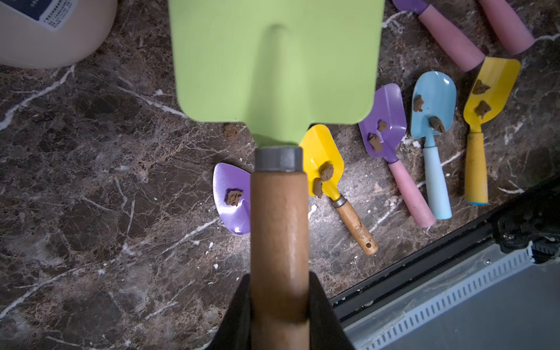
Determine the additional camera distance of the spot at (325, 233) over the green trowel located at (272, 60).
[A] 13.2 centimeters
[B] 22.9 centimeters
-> B
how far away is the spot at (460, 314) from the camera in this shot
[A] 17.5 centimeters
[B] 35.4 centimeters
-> B
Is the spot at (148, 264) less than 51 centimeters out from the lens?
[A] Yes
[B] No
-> A
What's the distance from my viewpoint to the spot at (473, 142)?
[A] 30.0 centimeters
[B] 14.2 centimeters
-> A
